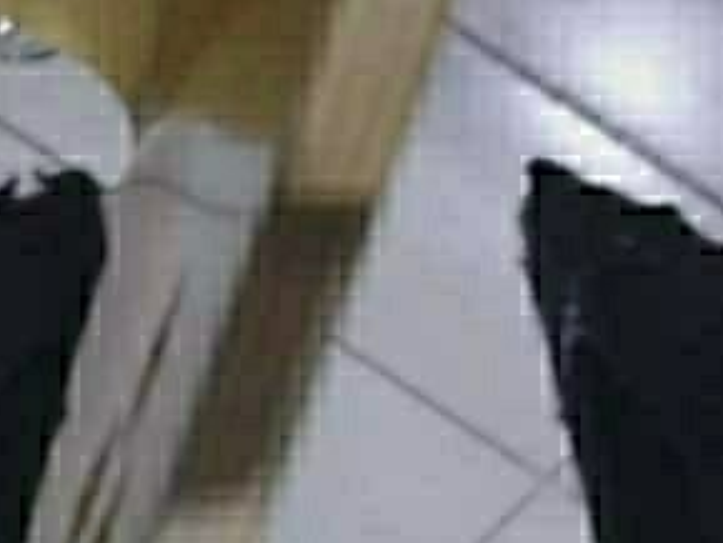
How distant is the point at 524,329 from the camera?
3.612 feet

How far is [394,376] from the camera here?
3.825 ft

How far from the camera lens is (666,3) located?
0.942 meters

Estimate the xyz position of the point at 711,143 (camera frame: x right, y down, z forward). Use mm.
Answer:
(211, -77, 977)

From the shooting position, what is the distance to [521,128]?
0.992 metres

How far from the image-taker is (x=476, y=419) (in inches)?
45.86

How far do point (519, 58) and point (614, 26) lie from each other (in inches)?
2.43

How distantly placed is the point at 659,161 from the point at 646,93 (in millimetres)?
42

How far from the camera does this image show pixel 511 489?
1.202 m

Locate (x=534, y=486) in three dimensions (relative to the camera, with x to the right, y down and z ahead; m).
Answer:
(0.125, 0.155, 1.191)

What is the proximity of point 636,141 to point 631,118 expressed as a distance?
0.046 feet

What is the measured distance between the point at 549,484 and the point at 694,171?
0.301 meters

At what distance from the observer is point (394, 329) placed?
1134 millimetres

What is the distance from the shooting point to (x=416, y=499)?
1.240 m

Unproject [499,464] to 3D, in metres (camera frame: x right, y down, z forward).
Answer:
(0.099, 0.138, 1.187)

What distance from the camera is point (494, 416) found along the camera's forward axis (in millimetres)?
1155
